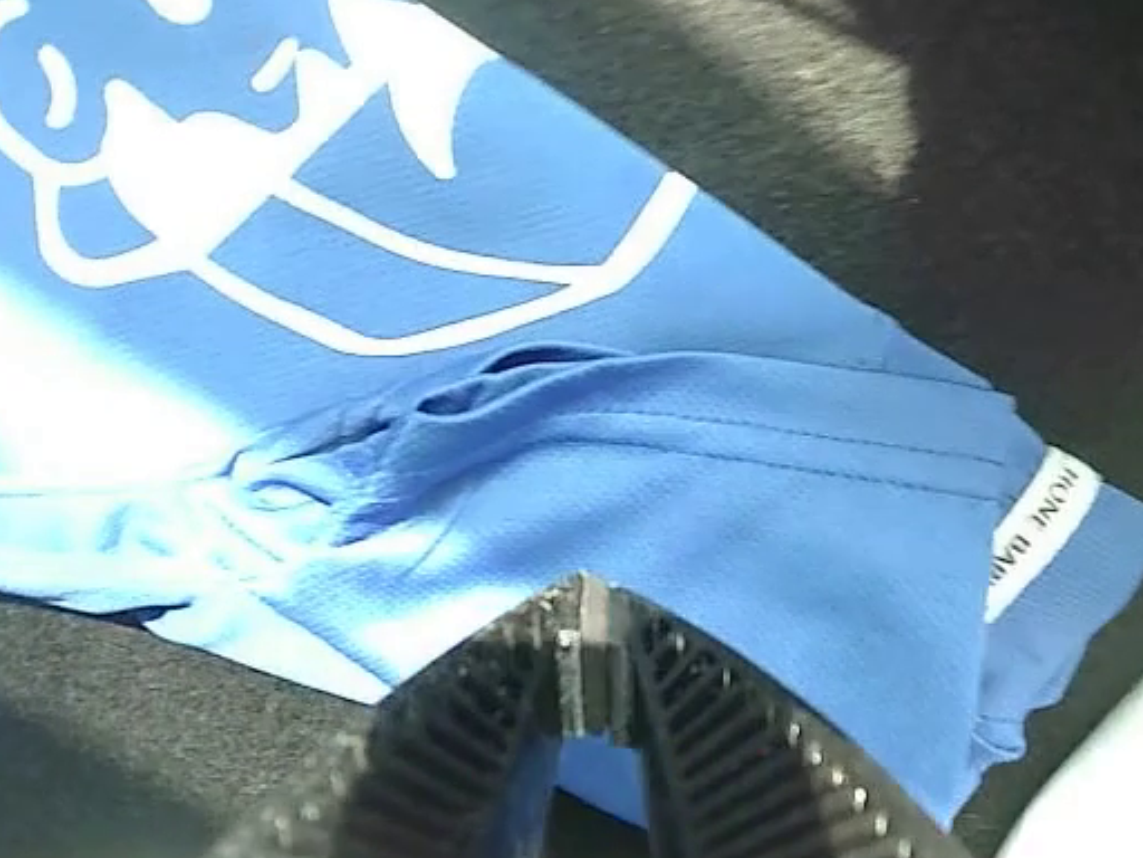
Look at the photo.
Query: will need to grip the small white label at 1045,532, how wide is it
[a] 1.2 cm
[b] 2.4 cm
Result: a
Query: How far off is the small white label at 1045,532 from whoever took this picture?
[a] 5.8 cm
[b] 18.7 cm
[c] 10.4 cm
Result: b
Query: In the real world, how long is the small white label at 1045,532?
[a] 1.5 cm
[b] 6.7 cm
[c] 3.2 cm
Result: c
